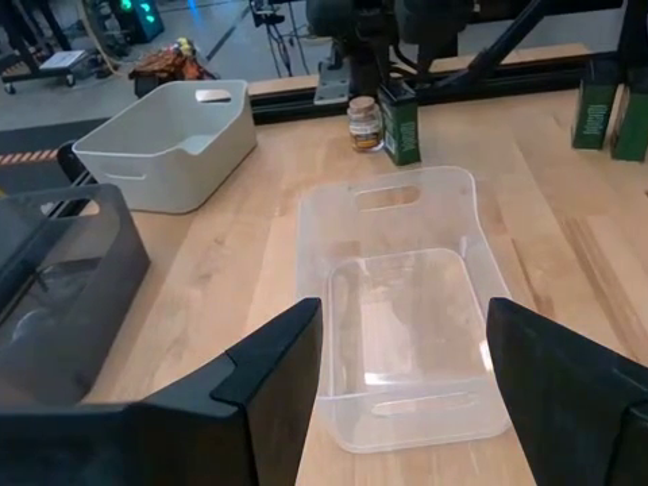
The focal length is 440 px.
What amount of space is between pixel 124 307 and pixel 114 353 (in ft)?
0.149

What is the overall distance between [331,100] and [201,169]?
0.234 meters

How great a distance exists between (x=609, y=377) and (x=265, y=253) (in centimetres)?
39.0

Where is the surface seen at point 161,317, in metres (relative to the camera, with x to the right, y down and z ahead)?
(-0.142, 0.066, 0.398)

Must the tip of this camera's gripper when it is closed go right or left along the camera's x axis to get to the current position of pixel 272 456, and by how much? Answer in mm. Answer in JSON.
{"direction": "left", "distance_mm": 28}

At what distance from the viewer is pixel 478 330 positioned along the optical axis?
321 millimetres

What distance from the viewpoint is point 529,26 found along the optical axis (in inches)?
21.48

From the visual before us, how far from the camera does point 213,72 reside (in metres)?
3.481

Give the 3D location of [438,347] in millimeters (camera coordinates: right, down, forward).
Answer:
(85, 78, 317)

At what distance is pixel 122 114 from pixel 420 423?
1.674 feet

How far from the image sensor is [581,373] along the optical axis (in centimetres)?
6.4

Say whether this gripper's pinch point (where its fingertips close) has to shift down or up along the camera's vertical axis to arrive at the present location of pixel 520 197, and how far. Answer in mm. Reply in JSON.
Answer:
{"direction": "up", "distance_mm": 66}

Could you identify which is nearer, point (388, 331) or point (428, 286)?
point (388, 331)

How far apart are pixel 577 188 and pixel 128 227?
1.448ft

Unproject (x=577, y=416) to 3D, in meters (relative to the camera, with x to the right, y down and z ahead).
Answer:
(0.040, 0.028, 0.065)

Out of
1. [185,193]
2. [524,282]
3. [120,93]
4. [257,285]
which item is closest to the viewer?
[524,282]

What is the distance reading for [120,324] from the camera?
399 mm

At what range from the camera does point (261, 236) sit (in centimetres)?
45.9

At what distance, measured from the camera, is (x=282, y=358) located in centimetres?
7.3

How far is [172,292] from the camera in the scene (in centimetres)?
42.0

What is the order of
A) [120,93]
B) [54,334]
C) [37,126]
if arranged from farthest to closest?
1. [120,93]
2. [37,126]
3. [54,334]

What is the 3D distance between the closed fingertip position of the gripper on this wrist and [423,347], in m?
0.226

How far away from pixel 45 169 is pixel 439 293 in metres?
3.056

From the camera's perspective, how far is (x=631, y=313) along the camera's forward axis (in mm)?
304

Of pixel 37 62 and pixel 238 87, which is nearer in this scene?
pixel 238 87

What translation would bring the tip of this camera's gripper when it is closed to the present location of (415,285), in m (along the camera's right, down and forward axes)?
(0.058, 0.016, 0.259)

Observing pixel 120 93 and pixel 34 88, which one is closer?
pixel 120 93
